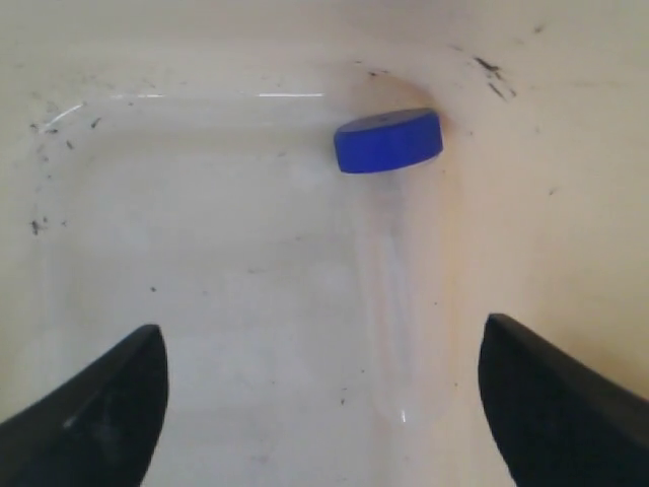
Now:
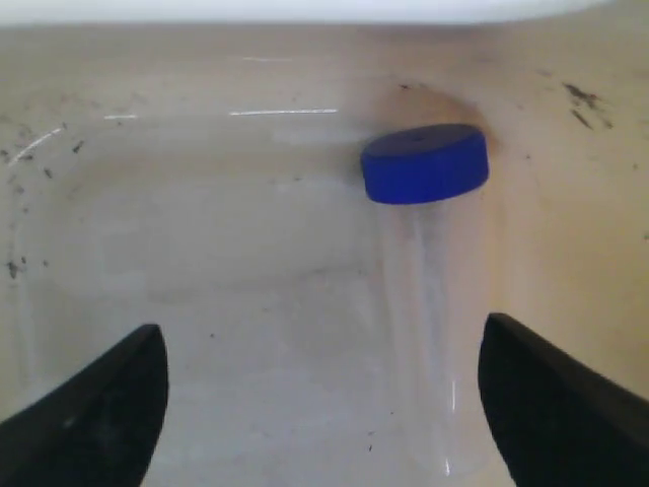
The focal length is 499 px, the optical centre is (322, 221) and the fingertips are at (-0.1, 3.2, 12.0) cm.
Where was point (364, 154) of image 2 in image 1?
[337, 132]
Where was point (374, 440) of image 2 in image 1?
[347, 395]
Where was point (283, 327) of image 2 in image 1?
[267, 288]
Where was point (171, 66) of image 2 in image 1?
[176, 49]
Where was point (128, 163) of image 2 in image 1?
[137, 137]
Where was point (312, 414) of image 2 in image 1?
[292, 369]
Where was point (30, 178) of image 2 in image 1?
[55, 148]
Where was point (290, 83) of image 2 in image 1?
[277, 69]
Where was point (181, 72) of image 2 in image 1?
[184, 55]
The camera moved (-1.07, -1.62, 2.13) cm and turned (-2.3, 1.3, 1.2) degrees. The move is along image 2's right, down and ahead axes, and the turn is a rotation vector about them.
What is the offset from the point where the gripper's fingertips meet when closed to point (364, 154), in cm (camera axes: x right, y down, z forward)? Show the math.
Same point in image 1: (337, 132)
Lens distortion: small
With the camera's turn undone = (337, 132) rotated by (2.3, -1.3, -1.2) degrees = (324, 111)
Disparity in y = 111 − 154 = -43 px
Pixels from centre = 111 − 221 = -110 px
Depth = (focal length × move down − pixels from centre × move ahead) ÷ disparity = (499 × (-1.62) − (-110) × 2.13) ÷ (-43) = (-808.38 − (-234.3)) ÷ (-43) = -574.08 ÷ (-43) = 13.4 cm
Right of the camera = (x − centre x) × depth ÷ focal length = (364 − 322) × 13.4 ÷ 499 = 1.1 cm
Down from the camera = (y − centre y) × depth ÷ focal length = (154 − 221) × 13.4 ÷ 499 = -1.8 cm
From the fingertips = (right, down, depth) − fingertips = (1.1, -1.8, 13.4) − (-0.1, 3.2, 12.0) = (1.2, -5.0, 1.4) cm
If I closed now, would that point be between the fingertips? no
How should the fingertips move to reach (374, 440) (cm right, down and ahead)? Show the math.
Same point in image 1: (347, 395)
Lens distortion: small
With the camera's turn undone = (347, 395) rotated by (2.3, -1.3, -1.2) degrees = (339, 372)
Disparity in y = 372 − 440 = -68 px
Pixels from centre = 372 − 221 = 151 px
Depth = (focal length × move down − pixels from centre × move ahead) ÷ disparity = (499 × (-1.62) − 151 × 2.13) ÷ (-68) = (-808.38 − 321.63) ÷ (-68) = -1130.01 ÷ (-68) = 16.6 cm
Right of the camera = (x − centre x) × depth ÷ focal length = (374 − 322) × 16.6 ÷ 499 = 1.7 cm
Down from the camera = (y − centre y) × depth ÷ focal length = (440 − 221) × 16.6 ÷ 499 = 7.3 cm
From the fingertips = (right, down, depth) − fingertips = (1.7, 7.3, 16.6) − (-0.1, 3.2, 12.0) = (1.8, 4.1, 4.6) cm
If I closed now, would that point be between the fingertips? no
